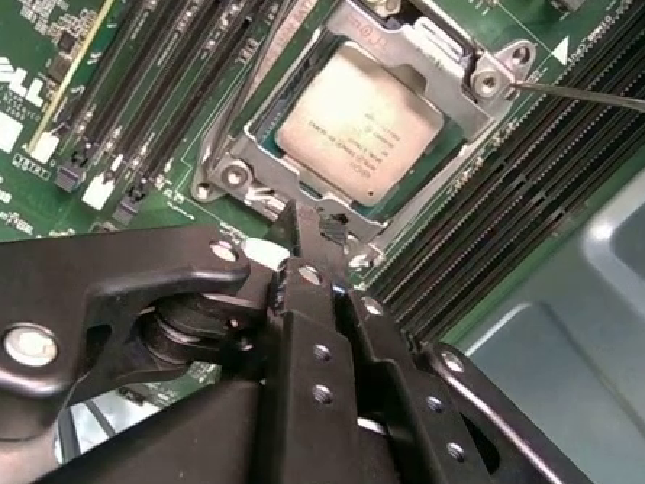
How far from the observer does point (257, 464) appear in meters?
0.070

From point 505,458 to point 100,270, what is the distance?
78 mm

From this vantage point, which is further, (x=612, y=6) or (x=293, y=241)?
(x=612, y=6)

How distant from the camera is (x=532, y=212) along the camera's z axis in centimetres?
21.0

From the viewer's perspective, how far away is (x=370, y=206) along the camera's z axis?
199 mm

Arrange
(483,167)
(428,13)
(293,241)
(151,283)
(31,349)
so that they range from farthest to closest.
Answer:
(483,167) > (428,13) > (293,241) > (151,283) > (31,349)

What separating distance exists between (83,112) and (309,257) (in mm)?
93

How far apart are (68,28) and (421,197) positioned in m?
0.126

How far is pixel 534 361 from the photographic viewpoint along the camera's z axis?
0.203 m

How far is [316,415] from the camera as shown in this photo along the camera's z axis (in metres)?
0.078

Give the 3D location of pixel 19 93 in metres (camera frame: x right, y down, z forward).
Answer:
(-0.096, -0.047, 0.175)

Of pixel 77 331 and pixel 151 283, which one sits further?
pixel 151 283

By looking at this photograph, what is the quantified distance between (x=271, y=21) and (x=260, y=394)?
0.410 ft

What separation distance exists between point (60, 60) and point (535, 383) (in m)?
0.185

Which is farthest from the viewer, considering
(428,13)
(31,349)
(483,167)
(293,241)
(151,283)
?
(483,167)

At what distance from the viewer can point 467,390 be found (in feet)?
0.374

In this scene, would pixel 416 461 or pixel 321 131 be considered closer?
pixel 416 461

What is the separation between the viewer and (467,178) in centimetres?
20.4

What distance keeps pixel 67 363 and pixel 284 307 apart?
1.82 inches

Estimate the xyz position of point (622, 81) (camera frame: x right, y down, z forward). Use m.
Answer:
(0.095, -0.051, 0.193)

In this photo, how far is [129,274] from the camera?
0.091m

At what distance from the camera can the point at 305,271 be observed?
12.9 centimetres

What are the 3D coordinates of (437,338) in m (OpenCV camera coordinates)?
(0.045, 0.038, 0.231)
